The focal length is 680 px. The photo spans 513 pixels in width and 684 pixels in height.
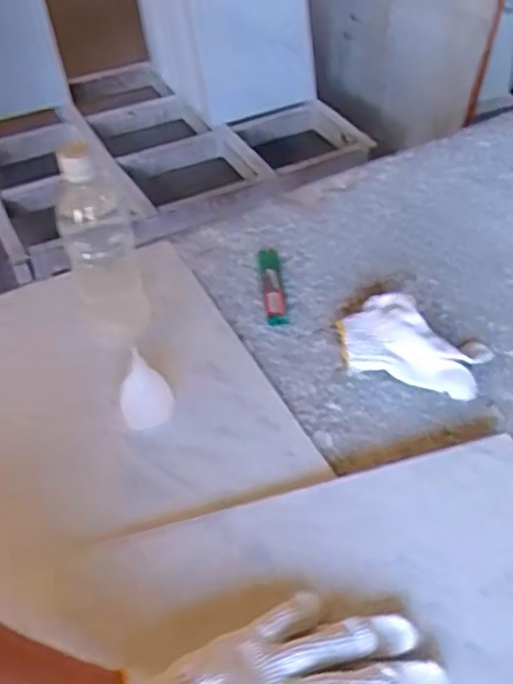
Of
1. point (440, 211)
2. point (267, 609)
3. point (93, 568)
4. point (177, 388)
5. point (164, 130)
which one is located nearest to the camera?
point (267, 609)

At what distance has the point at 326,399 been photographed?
650mm

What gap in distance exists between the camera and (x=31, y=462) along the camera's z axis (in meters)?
0.609

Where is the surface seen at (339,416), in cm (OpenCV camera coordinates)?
(7.8, 6.9, 63.7)

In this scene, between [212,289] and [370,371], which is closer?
[370,371]

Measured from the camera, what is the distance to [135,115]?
100.89 inches

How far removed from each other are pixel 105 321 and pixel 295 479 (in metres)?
0.260

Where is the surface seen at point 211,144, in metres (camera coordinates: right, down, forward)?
(-0.152, -0.674, 2.261)

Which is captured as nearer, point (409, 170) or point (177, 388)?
point (177, 388)

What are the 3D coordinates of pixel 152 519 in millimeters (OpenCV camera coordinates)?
(-83, 141, 557)

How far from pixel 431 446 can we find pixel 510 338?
0.178 metres

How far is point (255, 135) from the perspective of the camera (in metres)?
2.367

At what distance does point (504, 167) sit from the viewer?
91.4 centimetres

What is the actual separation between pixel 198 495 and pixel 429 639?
21.0 cm

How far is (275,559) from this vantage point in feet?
1.720

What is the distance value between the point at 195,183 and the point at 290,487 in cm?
187.6

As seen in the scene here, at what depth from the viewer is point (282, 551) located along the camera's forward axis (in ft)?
1.732

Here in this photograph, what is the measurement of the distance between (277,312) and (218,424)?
156mm

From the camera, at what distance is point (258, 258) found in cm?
79.9

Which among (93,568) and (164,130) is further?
(164,130)

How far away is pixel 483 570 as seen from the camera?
0.509 meters

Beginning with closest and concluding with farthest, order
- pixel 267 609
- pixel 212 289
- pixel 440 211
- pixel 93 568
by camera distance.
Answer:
pixel 267 609 → pixel 93 568 → pixel 212 289 → pixel 440 211

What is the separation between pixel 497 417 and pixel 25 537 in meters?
0.420
